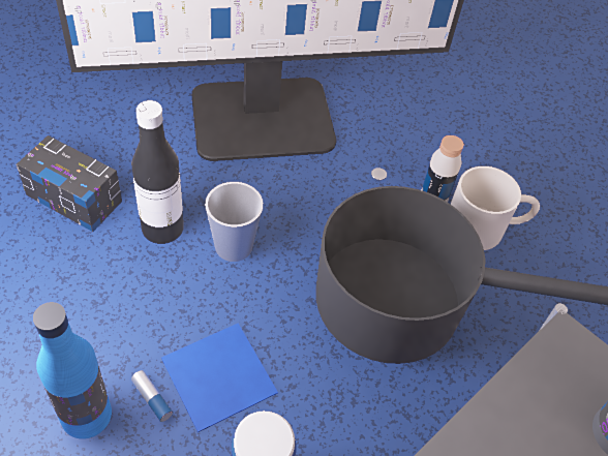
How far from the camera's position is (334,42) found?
3.541 feet

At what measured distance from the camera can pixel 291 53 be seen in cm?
108.1

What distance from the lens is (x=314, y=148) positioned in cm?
114.5

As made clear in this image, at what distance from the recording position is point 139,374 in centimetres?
88.8

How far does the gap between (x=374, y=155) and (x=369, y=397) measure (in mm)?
404

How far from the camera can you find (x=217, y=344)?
3.079 ft

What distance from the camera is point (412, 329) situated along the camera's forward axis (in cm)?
87.1

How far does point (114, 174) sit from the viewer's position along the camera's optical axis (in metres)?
1.009

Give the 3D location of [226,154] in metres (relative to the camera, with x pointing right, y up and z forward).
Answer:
(-0.118, 0.112, 1.123)

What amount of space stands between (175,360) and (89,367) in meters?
0.178

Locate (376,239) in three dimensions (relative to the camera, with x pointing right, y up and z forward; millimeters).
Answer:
(103, -16, 1057)

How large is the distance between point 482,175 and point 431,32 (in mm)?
227

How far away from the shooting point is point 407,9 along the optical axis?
1.053 metres
